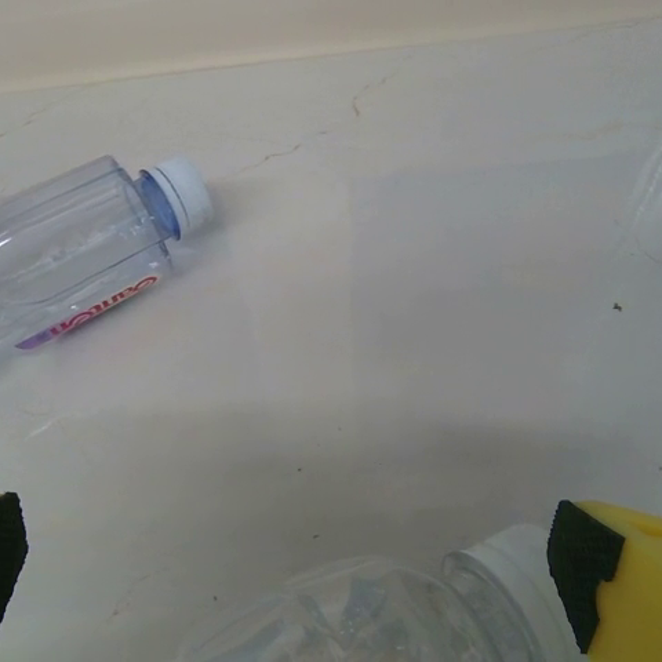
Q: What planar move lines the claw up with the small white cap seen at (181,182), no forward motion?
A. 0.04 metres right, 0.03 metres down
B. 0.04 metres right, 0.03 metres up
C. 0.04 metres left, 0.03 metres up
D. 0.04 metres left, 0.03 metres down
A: C
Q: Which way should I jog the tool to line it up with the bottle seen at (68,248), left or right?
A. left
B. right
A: A
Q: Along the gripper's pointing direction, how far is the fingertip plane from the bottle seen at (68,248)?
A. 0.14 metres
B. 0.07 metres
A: A
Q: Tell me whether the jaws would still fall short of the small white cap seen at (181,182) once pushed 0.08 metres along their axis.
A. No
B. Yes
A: B
